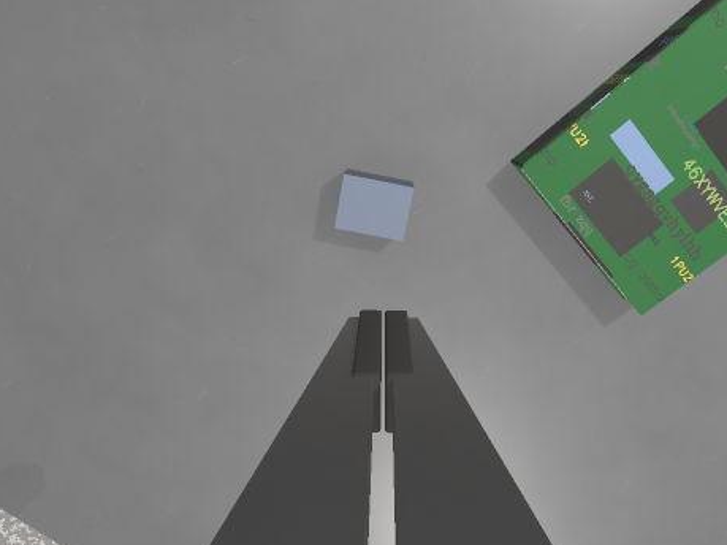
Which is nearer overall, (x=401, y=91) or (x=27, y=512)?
(x=401, y=91)

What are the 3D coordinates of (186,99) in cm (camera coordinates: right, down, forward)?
(-12.1, -11.8, 39.1)

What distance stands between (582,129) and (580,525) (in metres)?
0.335

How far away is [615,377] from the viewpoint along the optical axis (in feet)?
1.454

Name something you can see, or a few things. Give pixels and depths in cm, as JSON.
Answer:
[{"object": "book", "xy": [675, 144], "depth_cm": 35.6}, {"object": "block", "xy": [374, 205], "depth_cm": 38.2}]

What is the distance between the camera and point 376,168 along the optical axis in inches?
15.77

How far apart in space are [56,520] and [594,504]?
46.0cm

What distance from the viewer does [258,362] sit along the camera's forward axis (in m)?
0.450

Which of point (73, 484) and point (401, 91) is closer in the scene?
point (401, 91)

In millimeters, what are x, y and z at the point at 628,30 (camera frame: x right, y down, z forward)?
(172, -157, 367)

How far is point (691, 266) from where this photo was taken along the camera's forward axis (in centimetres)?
38.0

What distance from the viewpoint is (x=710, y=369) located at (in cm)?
43.8

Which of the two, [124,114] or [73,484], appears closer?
[124,114]

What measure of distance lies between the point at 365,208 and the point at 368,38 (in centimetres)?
11.1

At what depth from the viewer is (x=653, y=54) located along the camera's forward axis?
0.344m

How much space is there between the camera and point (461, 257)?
41.8 centimetres

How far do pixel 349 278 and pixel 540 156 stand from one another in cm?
16.0

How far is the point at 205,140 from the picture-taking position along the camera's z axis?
39.9 centimetres
